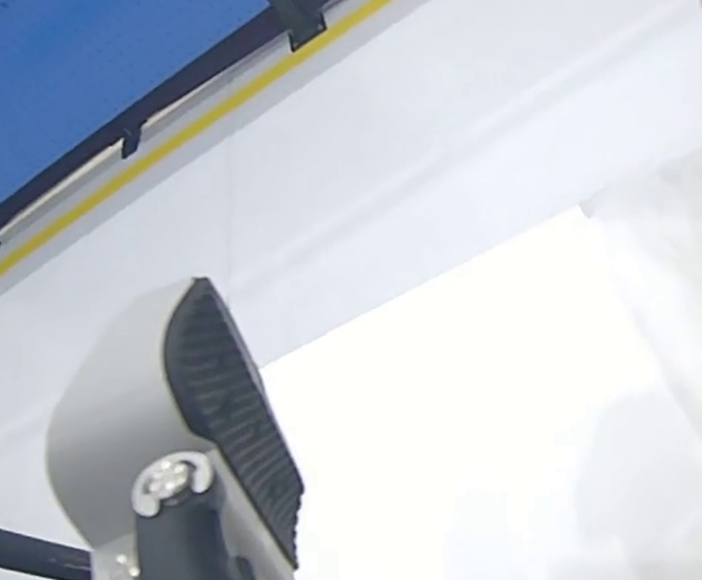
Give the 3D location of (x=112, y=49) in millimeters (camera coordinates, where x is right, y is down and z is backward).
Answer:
(-703, -721, -2100)

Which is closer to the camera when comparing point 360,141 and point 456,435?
point 456,435

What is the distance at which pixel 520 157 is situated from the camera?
121.7cm

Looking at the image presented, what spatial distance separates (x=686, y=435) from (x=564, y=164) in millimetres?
1019

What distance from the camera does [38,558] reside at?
1.669 ft

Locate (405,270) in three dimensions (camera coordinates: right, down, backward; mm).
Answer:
(105, -38, -1244)

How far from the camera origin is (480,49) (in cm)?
150.9

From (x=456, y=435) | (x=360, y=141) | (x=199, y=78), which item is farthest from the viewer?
(x=199, y=78)

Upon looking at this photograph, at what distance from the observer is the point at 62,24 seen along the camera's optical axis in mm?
2028

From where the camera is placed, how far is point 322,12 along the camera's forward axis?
2.111 metres

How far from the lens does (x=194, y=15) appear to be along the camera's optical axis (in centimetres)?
205.9

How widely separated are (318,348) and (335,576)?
116mm

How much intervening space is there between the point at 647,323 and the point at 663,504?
0.071 m

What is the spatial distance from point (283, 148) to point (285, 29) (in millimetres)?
564

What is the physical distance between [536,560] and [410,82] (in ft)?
5.004

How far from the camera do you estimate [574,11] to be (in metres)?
1.368

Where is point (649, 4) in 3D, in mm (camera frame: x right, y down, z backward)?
(619, -614, -1230)

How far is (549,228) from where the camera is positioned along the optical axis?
285mm

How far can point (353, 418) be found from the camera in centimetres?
30.0

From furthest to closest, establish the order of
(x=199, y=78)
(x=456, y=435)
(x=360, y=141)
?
(x=199, y=78)
(x=360, y=141)
(x=456, y=435)

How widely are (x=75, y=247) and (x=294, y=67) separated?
87.8 cm

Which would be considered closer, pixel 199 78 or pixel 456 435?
pixel 456 435
